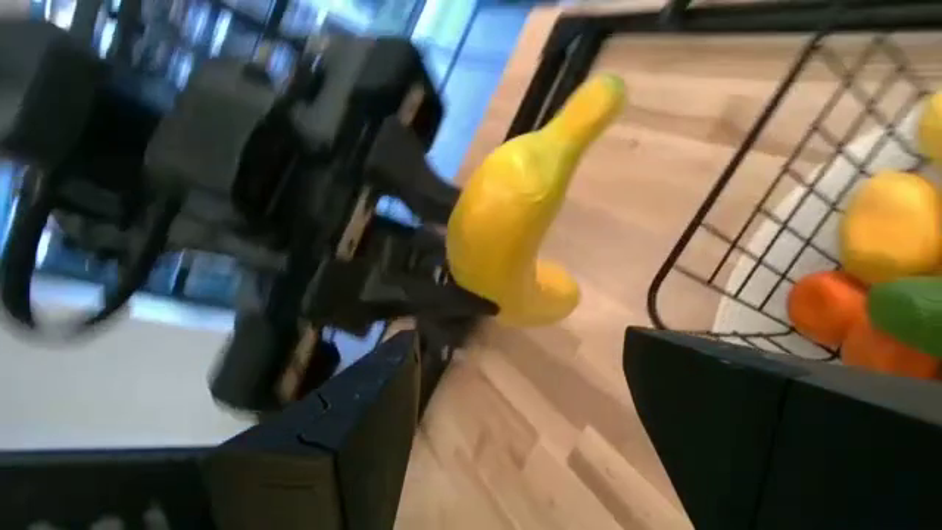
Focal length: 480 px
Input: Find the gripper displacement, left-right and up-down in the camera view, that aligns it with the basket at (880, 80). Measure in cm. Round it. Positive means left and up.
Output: [-26, +6]
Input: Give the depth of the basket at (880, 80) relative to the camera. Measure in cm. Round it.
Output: 32
